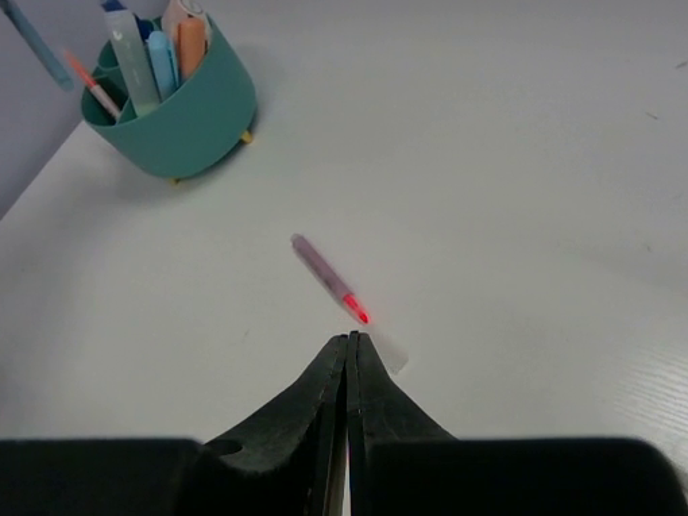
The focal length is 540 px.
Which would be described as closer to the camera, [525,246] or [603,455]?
[603,455]

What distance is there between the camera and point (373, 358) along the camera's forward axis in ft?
0.40

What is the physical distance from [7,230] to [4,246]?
0.080 feet

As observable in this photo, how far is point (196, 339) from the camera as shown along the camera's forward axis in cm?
42.5

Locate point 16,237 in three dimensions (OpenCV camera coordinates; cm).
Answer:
(-36.9, -2.3, 61.4)

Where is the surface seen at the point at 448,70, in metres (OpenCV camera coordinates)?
(0.091, -0.161, 0.463)

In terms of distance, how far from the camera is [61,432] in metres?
0.43

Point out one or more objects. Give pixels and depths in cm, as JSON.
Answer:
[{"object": "teal container", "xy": [192, 104], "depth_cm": 46.4}, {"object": "white blue-capped tube", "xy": [128, 57], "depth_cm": 44.3}, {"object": "pink pen", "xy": [329, 276], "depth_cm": 39.8}, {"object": "orange marker", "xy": [188, 30], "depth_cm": 44.3}]

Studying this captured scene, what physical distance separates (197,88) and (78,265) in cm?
22.0

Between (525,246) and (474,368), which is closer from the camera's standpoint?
(474,368)

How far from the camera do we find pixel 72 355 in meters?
0.48

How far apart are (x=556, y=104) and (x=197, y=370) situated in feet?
1.11

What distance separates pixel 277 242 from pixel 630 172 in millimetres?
266

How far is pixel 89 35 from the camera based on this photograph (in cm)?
69.8

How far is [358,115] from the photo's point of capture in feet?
1.58

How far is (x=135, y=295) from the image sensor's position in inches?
19.01

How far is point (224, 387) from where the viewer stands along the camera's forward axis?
0.39m

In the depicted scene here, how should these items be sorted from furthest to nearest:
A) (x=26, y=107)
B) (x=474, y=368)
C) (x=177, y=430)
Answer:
1. (x=26, y=107)
2. (x=177, y=430)
3. (x=474, y=368)
